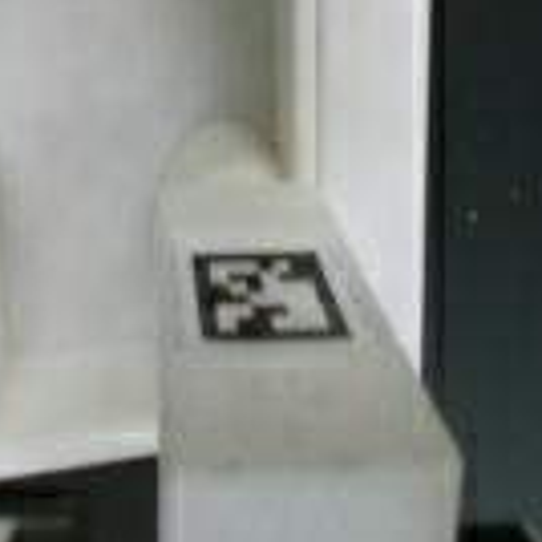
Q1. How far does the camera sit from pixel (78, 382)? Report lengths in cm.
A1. 13.9cm

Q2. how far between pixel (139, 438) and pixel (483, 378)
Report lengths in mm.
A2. 93mm

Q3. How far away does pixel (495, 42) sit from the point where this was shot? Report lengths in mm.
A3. 155mm

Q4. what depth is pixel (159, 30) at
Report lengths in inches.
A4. 5.4in

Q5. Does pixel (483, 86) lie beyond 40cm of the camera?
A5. Nope

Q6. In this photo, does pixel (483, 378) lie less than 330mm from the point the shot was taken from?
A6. Yep

